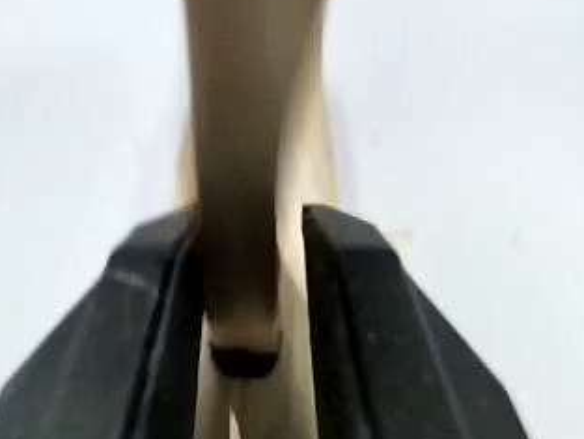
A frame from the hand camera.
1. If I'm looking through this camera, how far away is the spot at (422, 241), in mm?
137 millimetres
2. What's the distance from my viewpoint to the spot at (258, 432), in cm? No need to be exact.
10 centimetres
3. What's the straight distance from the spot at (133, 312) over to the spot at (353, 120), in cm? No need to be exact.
12 centimetres
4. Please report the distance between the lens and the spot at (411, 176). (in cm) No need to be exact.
15 centimetres
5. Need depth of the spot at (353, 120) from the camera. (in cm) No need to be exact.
18 centimetres
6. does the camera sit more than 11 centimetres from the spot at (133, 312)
no
